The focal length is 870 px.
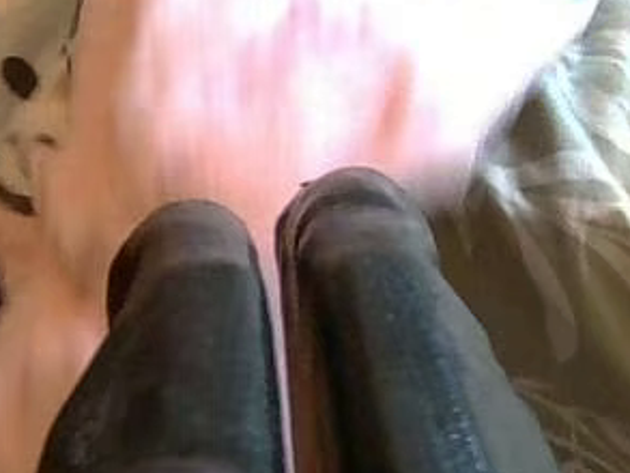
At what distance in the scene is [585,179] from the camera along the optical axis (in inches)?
16.92

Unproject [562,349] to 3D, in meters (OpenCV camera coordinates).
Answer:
(0.126, 0.059, 0.449)

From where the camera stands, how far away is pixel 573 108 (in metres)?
0.44

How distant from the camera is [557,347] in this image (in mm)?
449

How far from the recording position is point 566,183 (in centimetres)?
42.9

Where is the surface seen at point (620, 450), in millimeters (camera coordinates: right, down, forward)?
(173, 122, 492)

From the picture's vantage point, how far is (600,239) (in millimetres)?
426

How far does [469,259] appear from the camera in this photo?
1.436 feet

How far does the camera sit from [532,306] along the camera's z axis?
1.442ft

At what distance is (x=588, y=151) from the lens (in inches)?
17.06

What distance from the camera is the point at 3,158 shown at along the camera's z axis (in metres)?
0.45

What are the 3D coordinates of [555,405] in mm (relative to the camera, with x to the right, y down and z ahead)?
(133, 94, 482)
